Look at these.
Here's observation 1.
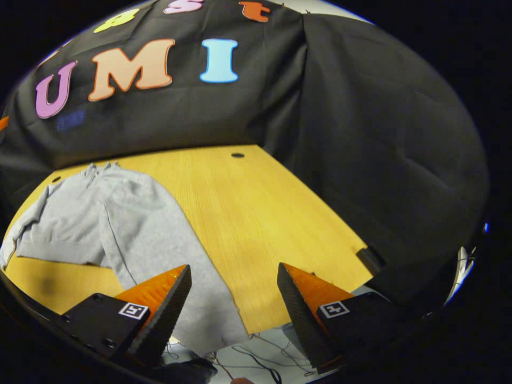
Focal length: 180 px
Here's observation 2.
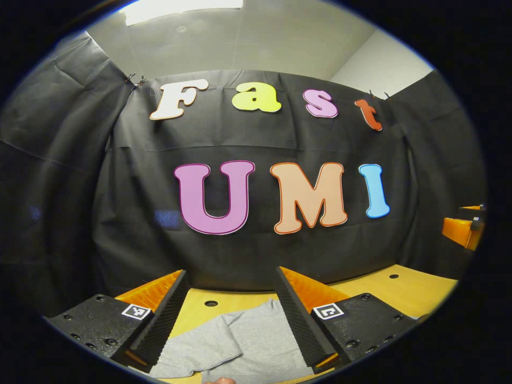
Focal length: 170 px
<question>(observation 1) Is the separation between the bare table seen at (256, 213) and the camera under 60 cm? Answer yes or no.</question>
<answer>yes</answer>
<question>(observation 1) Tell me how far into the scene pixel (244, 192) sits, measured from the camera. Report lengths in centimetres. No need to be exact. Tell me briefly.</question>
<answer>About 45 cm.</answer>
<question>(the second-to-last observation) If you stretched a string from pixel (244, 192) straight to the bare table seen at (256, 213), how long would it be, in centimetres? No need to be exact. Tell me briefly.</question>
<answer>approx 10 cm</answer>
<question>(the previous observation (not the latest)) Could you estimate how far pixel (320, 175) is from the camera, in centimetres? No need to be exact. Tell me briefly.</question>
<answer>Approximately 83 cm.</answer>
